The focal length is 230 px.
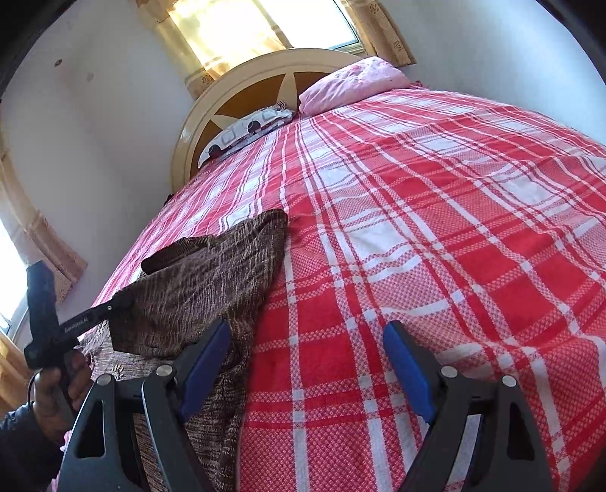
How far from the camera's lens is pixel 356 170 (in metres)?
0.294

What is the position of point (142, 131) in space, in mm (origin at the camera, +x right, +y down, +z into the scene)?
(-1376, -1095, 1380)

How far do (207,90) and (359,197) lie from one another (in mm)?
1661

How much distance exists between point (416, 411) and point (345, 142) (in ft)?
1.503

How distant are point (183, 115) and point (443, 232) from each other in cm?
194.2

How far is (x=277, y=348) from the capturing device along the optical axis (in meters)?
0.140

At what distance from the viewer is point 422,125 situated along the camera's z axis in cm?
34.3

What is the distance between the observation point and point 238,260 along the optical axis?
234mm

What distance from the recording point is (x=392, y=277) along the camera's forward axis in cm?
14.4

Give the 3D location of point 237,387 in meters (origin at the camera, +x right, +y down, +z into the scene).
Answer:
(-0.041, 0.077, 0.122)

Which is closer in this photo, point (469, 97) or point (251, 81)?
point (469, 97)

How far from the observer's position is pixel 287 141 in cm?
68.6

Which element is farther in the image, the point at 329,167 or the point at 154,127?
the point at 154,127

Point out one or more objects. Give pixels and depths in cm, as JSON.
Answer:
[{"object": "pink pillow", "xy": [352, 83], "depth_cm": 87.3}, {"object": "patterned pillow", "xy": [246, 130], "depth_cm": 115.0}, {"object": "red plaid bedspread", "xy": [435, 227], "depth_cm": 15.9}]

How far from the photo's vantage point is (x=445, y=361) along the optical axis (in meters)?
0.088

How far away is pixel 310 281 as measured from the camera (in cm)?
17.5

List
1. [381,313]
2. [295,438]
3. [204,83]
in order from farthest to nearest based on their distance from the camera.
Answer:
[204,83]
[381,313]
[295,438]

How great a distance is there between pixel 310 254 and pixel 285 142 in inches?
24.38
